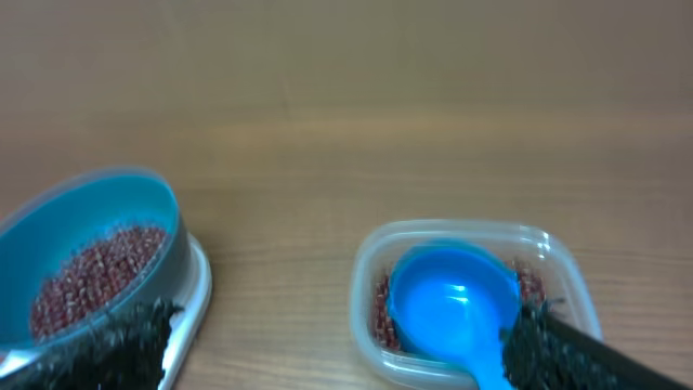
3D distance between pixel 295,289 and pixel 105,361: 28.4 centimeters.
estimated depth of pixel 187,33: 49.8 centimeters.
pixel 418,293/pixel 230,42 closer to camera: Pixel 418,293.
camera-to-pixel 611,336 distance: 28.2 centimeters.
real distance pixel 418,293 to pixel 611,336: 16.0 centimeters.
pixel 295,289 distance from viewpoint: 34.7 centimeters.
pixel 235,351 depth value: 31.2 centimeters.
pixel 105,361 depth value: 7.0 centimeters.
